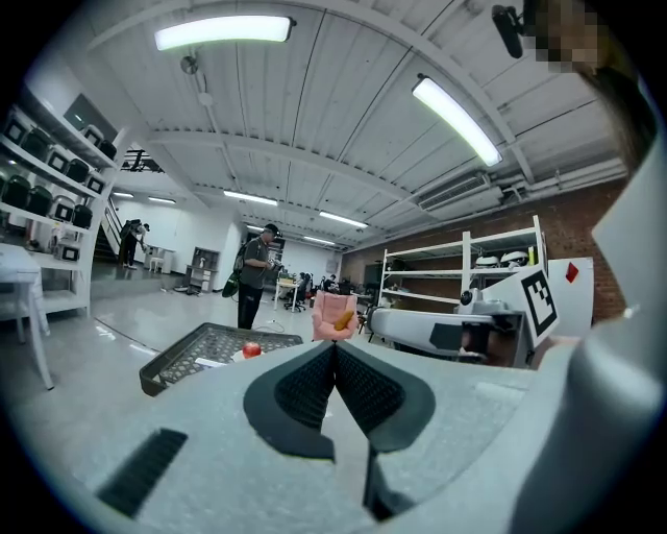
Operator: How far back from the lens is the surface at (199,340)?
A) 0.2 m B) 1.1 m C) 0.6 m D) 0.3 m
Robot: C
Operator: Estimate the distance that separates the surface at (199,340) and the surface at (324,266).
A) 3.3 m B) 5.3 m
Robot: B
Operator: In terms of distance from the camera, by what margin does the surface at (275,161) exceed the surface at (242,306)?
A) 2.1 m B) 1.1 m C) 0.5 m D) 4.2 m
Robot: C
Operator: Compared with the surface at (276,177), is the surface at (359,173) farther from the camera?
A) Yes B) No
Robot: B
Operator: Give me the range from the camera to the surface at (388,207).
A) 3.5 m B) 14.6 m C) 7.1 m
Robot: A
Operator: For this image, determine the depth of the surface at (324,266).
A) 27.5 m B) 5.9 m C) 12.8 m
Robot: B
